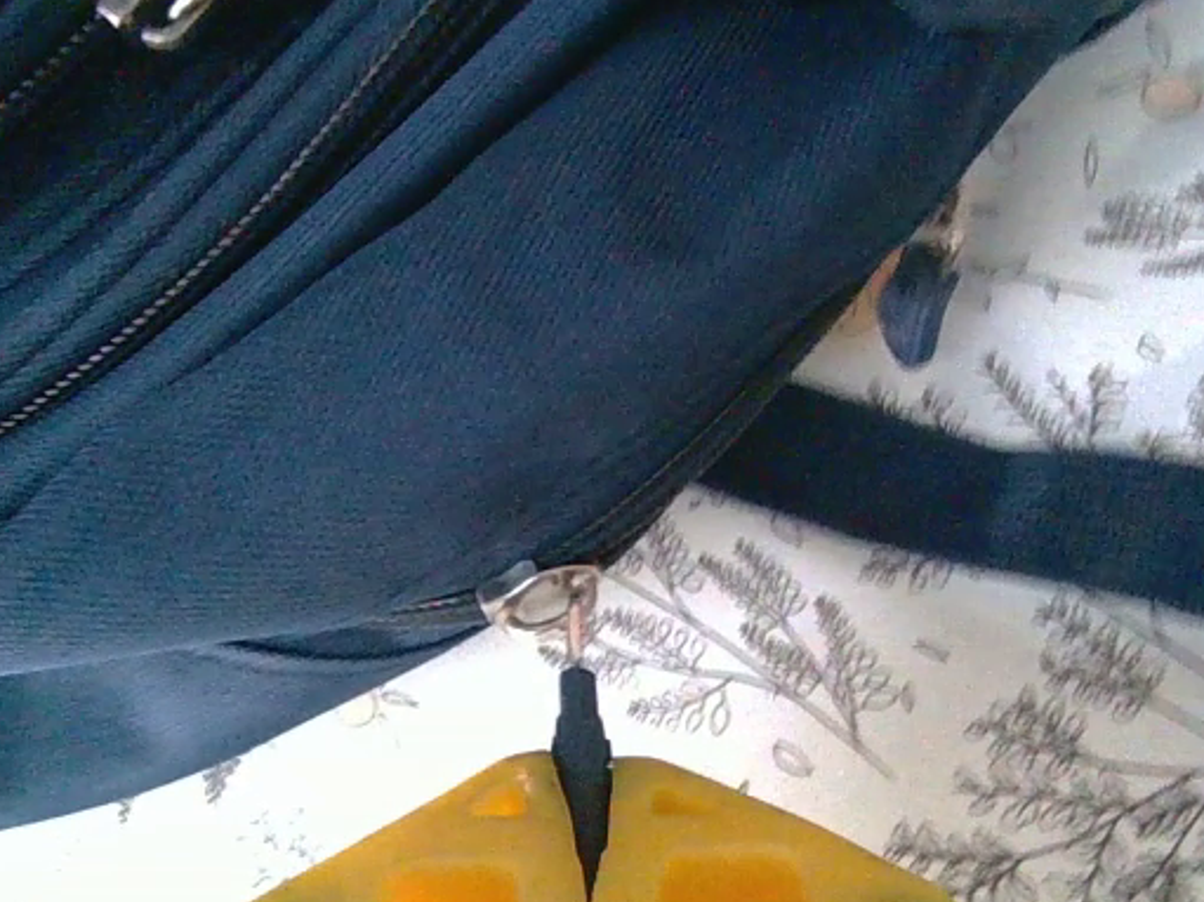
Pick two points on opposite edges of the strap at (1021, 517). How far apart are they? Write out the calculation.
True size ≈ 2.0 cm
Opposite edges: (1009, 572), (1037, 450)
Size in the image = sqrt((1037 - 1009)^2 + (572 - 450)^2) = 125 px
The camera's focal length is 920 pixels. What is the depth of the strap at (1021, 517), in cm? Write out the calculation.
Distance from the camera = focal length * true size / size in the image = 920 * 2.0 / 125 = 14.7 cm
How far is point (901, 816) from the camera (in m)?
0.135
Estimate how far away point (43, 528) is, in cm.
8.0
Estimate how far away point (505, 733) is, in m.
0.155
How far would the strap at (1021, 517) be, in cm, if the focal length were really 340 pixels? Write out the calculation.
Distance from the camera = focal length * true size / size in the image = 340 * 2.0 / 125 = 5.4 cm
